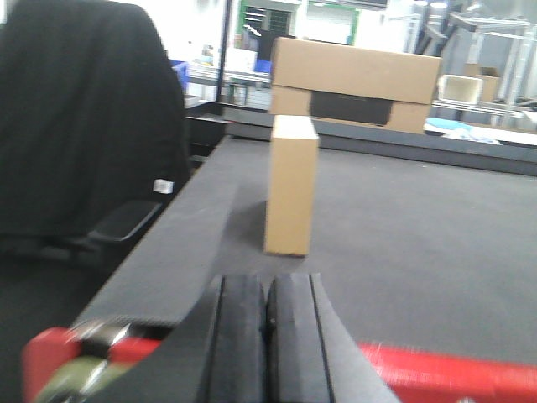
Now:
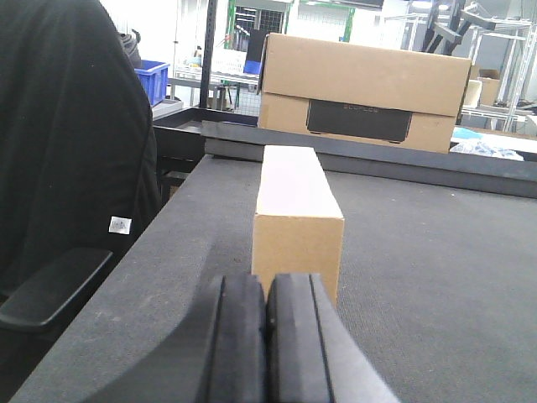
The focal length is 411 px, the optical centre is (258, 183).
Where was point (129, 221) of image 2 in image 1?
[170, 183]
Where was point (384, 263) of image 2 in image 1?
[358, 201]
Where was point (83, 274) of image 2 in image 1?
[143, 214]
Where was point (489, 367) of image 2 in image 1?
[411, 246]
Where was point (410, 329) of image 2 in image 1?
[367, 229]
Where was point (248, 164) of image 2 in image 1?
[261, 142]
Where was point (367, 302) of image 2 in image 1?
[341, 217]
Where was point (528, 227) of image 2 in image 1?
[477, 187]
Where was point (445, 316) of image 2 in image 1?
[391, 225]
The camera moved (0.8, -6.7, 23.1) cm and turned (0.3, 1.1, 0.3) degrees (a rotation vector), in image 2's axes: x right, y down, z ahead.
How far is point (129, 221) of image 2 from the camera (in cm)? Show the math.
Same point in image 1: (170, 183)
Lens distortion: small
With the camera's turn undone = (170, 183) rotated by (-0.3, -1.1, -0.3) degrees = (162, 186)
Disparity in y = 186 - 221 = -35 px
Pixels from centre = 186 - 183 = 3 px
Depth = (focal length * move down - pixels from centre * move ahead) / disparity = (411 * (-6.7) - 3 * 23.1) / (-35) = (-2753.7 - 69.3) / (-35) = -2823 / (-35) = 80.7 cm
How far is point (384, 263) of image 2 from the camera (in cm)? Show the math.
Same point in image 1: (358, 201)
Lens distortion: small
With the camera's turn undone = (358, 201) rotated by (-0.3, -1.1, -0.3) degrees = (350, 203)
Disparity in y = 203 - 263 = -60 px
Pixels from centre = 203 - 183 = 20 px
Depth = (focal length * move down - pixels from centre * move ahead) / disparity = (411 * (-6.7) - 20 * 23.1) / (-60) = (-2753.7 - 462) / (-60) = -3215.7 / (-60) = 53.6 cm
